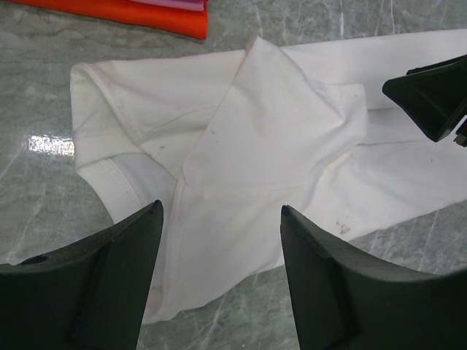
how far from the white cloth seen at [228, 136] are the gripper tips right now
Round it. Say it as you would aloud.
sixteen centimetres

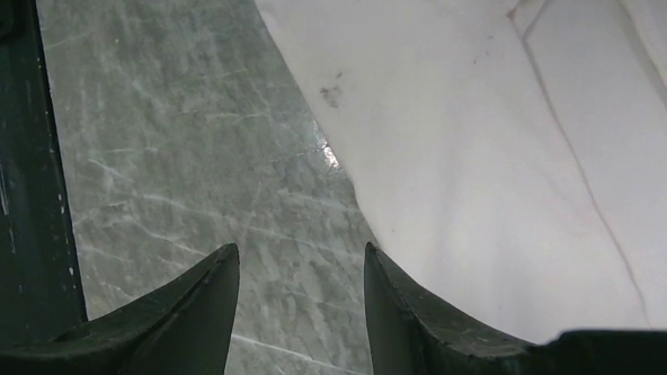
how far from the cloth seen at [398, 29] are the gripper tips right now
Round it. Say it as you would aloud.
seventeen centimetres

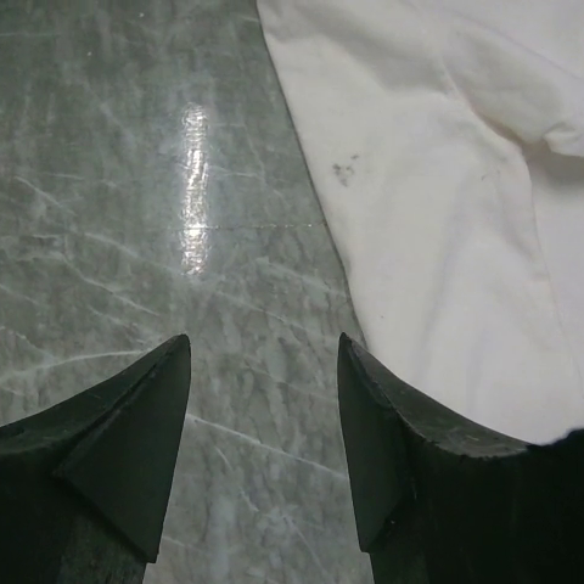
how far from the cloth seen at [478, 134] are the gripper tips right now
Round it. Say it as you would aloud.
twenty-one centimetres

